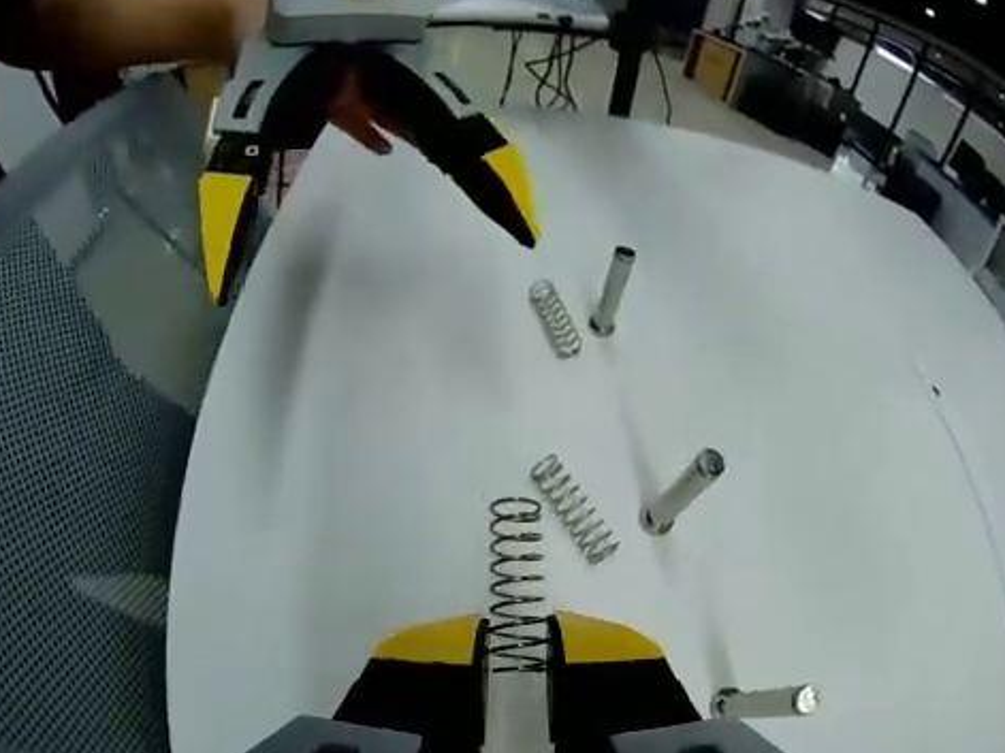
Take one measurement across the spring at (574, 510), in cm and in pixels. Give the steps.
Real span ~ 5.3 cm
Opposite edges: (541, 462), (607, 556)
Apparent span = sqrt((607 - 541)**2 + (556 - 462)**2) = 115 px
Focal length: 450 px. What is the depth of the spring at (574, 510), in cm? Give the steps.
Depth = focal length * real span / apparent span = 450 * 5.3 / 115 = 20.7 cm
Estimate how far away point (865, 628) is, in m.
0.17
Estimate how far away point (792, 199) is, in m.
0.46
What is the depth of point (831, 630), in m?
0.17
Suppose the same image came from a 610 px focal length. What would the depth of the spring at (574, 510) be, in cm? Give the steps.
Depth = focal length * real span / apparent span = 610 * 5.3 / 115 = 28.1 cm
